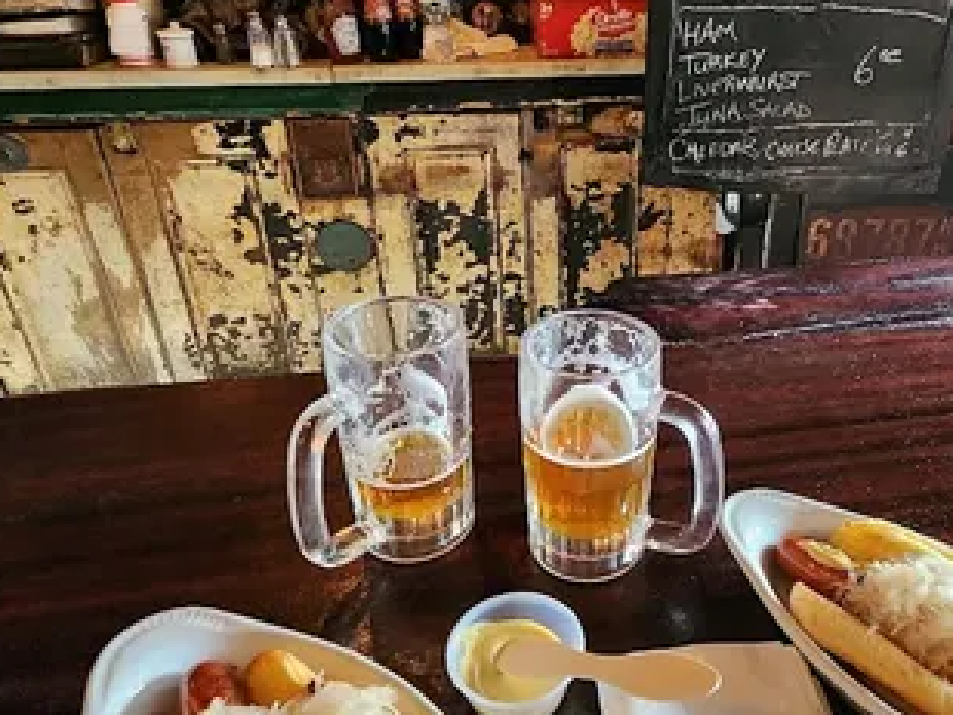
How wide is the glass beer mug located at (606, 445) from the gripper's point of view?
[A] 4.5 in [B] 9.3 in
[A] 4.5 in
